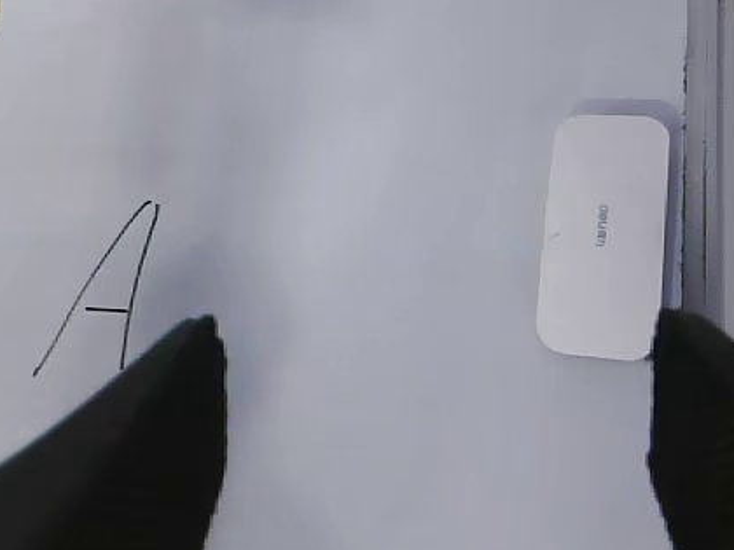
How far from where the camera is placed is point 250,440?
50.5 centimetres

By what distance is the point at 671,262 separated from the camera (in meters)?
0.444

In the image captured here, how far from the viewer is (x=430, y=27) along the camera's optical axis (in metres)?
0.529

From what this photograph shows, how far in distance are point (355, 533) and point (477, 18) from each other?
0.308m

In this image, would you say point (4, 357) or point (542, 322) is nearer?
point (542, 322)

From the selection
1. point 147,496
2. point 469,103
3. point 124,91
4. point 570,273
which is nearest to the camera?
point 147,496

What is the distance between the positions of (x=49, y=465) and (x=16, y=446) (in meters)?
0.511

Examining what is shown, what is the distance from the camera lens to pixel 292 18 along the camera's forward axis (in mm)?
566

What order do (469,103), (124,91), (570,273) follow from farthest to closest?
(124,91) > (469,103) > (570,273)

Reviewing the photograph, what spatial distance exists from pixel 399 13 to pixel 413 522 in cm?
30.6

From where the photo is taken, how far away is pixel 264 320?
52.0 centimetres

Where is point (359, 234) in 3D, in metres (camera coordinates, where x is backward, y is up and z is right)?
(-0.512, 0.024, -0.005)

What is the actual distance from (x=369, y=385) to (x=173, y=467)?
1.266 ft

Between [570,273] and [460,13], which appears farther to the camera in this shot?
[460,13]

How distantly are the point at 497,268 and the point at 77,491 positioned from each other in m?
0.409

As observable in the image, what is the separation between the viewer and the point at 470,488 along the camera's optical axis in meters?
0.457

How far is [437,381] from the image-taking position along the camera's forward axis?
47.6 cm

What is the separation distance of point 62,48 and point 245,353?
0.277 metres

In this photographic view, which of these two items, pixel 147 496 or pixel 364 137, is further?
pixel 364 137

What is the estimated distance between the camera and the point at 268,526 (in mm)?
490

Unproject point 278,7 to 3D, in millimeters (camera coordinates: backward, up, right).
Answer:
(-572, 180, -60)

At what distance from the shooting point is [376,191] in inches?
20.27

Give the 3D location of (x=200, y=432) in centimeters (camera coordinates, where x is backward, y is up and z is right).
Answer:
(-11.4, -2.0, -2.1)
